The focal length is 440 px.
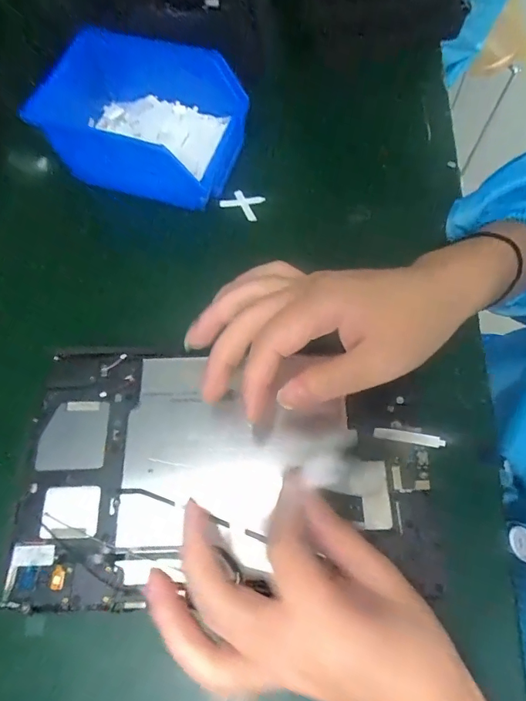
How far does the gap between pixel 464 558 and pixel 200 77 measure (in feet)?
1.281

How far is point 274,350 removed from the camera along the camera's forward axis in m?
0.221

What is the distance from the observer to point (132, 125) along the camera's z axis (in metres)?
0.377

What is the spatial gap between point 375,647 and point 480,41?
3.903 feet

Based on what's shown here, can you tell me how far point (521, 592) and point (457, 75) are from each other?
103.1 centimetres

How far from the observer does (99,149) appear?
1.098 feet

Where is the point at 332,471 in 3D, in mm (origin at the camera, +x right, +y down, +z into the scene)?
(42, 73, 267)

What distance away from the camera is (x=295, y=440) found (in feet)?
0.895

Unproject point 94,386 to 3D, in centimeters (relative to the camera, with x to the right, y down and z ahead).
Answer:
(-10.9, 2.3, 28.6)

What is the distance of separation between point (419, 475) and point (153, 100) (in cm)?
36.1

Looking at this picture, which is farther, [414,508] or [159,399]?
[159,399]

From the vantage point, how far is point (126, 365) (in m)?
0.292

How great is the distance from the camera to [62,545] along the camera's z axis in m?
0.252

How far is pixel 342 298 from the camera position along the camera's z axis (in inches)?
8.63

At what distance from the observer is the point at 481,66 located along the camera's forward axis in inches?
36.19

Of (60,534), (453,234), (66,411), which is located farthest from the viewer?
(453,234)

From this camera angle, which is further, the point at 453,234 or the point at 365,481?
the point at 453,234

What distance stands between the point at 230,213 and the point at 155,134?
0.092 meters

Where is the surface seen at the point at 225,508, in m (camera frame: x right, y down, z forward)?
(-0.022, 0.094, 0.263)

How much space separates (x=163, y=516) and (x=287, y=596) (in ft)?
0.352

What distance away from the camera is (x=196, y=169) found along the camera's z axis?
37.5 centimetres

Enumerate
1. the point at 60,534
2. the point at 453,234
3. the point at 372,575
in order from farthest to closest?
the point at 453,234 > the point at 60,534 > the point at 372,575

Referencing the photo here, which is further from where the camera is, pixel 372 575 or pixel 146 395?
pixel 146 395
